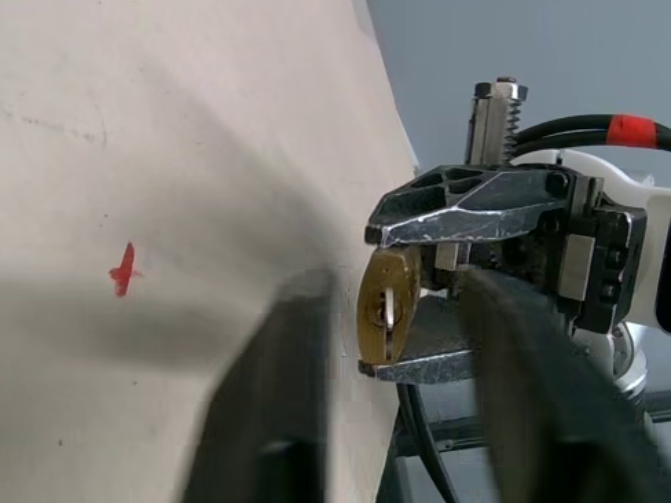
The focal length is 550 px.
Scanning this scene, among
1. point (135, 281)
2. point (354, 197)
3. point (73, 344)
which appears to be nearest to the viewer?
point (73, 344)

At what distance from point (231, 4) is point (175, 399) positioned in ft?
0.602

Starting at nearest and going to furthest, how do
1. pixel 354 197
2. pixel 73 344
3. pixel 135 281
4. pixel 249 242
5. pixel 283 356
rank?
pixel 283 356 → pixel 73 344 → pixel 135 281 → pixel 249 242 → pixel 354 197

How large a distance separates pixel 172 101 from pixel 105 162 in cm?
4.8

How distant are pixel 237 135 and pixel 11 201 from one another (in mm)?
119

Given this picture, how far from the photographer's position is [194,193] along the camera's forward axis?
18.0 cm

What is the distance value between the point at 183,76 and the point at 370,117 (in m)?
0.319

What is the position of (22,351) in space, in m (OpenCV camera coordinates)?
(-0.062, 0.020, 0.108)

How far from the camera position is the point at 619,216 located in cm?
15.1

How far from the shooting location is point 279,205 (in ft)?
0.814

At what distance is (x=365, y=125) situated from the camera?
18.26 inches

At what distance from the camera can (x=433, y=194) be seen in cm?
13.1

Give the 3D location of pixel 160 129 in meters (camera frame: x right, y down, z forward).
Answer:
(-0.055, -0.038, 0.169)

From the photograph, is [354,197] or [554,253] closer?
[554,253]

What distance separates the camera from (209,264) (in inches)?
7.08

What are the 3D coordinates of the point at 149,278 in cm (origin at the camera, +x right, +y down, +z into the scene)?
(-5.1, 0.7, 14.8)

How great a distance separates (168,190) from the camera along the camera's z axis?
166 millimetres

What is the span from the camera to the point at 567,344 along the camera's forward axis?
7.5 cm

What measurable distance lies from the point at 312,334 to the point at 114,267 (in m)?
0.079

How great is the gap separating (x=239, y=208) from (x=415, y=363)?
0.353ft

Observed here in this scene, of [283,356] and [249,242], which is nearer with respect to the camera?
[283,356]

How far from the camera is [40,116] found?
0.405 ft

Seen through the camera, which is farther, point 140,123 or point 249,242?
point 249,242
